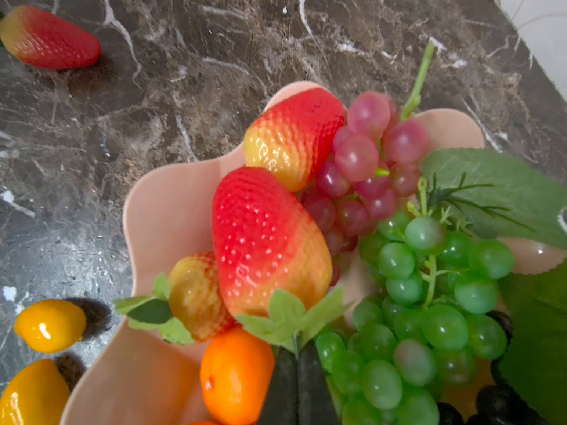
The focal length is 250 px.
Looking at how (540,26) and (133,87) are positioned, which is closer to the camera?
(133,87)

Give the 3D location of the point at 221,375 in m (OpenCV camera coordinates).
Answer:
(-0.029, 0.072, 0.120)

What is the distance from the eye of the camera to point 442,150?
0.114 m

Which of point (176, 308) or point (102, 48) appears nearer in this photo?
point (176, 308)

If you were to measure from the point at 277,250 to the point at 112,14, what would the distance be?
0.894 feet

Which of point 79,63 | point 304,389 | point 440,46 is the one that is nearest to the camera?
point 304,389

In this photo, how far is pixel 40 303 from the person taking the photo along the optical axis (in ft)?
0.526

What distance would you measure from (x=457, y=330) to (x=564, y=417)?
0.124ft

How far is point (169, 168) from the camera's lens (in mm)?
128

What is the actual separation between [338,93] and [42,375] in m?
0.276

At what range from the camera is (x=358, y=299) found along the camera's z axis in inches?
6.91

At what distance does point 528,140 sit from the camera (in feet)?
0.711

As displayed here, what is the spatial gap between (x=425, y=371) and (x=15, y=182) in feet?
0.932

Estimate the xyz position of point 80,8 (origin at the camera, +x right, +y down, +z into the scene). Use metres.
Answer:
(-0.177, -0.168, 0.226)

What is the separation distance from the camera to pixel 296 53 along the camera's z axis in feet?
0.740

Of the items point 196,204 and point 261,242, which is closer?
point 261,242

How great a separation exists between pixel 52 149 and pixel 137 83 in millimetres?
79

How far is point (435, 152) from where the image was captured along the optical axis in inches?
4.60

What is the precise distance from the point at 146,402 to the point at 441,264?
0.164 metres

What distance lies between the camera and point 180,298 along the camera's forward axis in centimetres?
11.4

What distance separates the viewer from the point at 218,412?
11.9 centimetres

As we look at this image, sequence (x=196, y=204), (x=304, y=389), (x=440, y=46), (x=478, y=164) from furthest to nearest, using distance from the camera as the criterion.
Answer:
(x=440, y=46), (x=196, y=204), (x=478, y=164), (x=304, y=389)

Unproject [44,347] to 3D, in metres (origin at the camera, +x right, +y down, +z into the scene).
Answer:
(-0.138, 0.073, 0.153)
